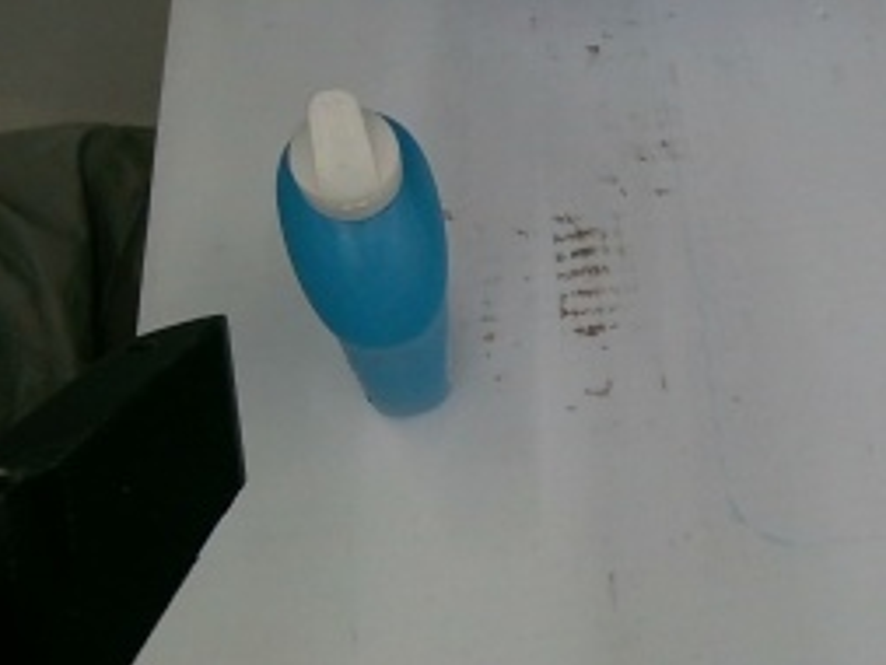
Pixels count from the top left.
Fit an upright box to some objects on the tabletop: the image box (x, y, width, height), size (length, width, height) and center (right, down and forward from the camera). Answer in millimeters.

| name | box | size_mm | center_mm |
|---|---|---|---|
| blue bottle | [277, 91, 175, 325] | [65, 50, 196] | [-22, -11, 311] |

